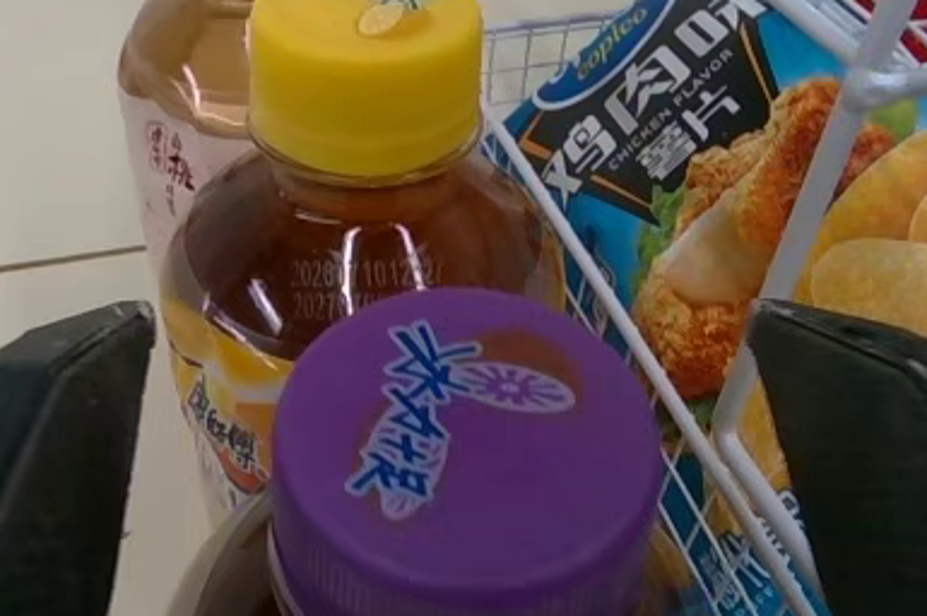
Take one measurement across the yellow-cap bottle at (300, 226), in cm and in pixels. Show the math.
True span ~ 5.1 cm
Opposite edges: (161, 273), (488, 164)
Span in pixels = sqrt((488 - 161)**2 + (273 - 164)**2) = 345 px
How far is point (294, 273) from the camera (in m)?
0.125
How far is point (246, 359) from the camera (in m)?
0.126
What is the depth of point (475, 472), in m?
0.064
